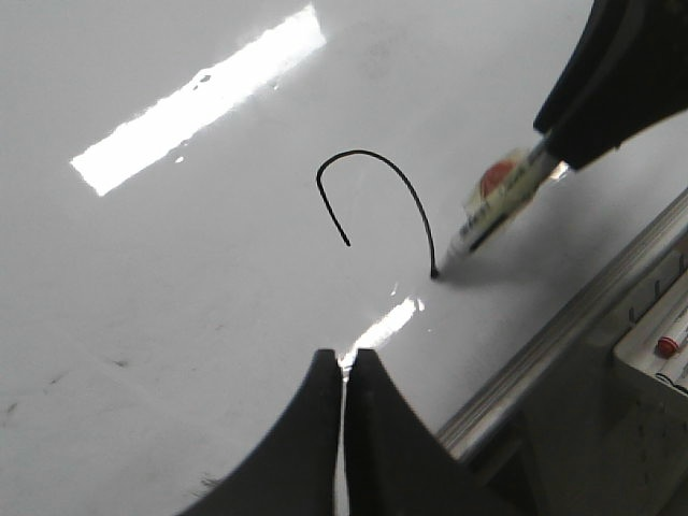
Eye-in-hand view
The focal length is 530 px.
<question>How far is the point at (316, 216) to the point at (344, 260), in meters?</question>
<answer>0.030 meters</answer>
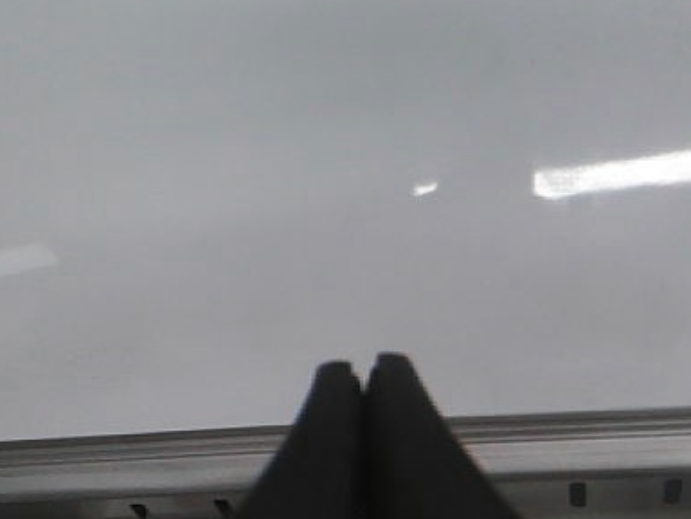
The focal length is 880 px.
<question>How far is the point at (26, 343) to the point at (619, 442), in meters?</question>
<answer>0.192 meters</answer>
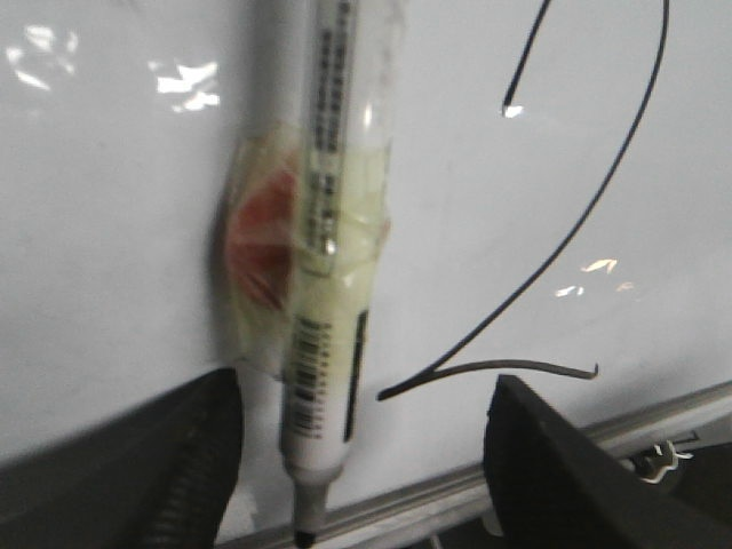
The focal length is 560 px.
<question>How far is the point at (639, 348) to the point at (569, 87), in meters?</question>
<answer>0.112 meters</answer>
